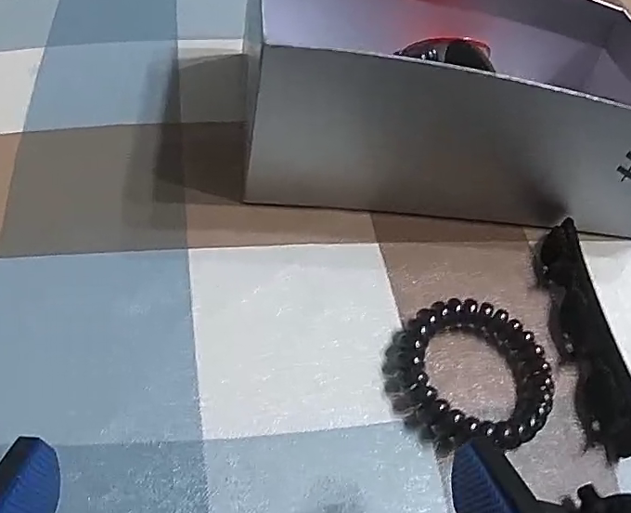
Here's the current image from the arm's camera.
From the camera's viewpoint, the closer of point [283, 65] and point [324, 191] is point [283, 65].
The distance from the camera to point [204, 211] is 190 mm.
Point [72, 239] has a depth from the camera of 173 mm.
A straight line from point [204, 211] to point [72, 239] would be 45 mm long.
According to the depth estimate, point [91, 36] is 245 mm from the camera.
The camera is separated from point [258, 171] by 183 mm.
